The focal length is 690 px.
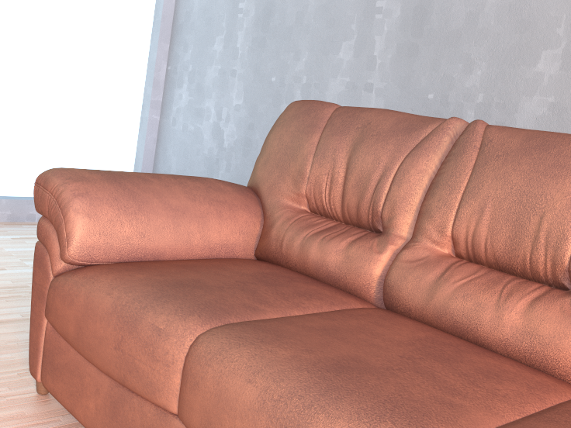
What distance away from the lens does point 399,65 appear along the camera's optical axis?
10.4ft

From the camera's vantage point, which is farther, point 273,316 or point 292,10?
point 292,10

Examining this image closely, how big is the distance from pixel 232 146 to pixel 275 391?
2.93 metres

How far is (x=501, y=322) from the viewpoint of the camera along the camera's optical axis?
154 centimetres

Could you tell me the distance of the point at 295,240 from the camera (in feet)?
6.62

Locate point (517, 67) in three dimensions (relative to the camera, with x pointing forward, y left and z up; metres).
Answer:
(2.77, -0.92, 0.58)

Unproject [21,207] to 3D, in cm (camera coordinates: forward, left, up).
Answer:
(410, 160, 4)

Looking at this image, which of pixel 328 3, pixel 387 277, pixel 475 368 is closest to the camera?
pixel 475 368

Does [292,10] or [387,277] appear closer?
[387,277]

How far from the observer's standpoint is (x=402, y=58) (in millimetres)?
3173

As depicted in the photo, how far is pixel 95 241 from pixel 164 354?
1.61 feet

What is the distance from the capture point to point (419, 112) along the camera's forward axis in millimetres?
3103

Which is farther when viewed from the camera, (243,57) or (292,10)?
(243,57)

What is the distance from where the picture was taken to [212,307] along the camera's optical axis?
155 cm

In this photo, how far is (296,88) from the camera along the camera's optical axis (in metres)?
3.67

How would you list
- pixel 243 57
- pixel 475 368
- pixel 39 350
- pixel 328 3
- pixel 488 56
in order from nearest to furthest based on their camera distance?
pixel 475 368 → pixel 39 350 → pixel 488 56 → pixel 328 3 → pixel 243 57

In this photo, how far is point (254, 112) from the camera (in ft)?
12.9

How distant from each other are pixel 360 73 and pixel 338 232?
5.11 ft

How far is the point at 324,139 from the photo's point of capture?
7.03 feet

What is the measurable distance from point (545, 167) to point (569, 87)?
112cm

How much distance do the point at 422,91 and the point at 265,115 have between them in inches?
41.1

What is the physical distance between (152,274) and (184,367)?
1.25 feet

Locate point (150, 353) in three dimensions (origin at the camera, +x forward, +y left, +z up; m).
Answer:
(1.48, 0.29, -0.30)
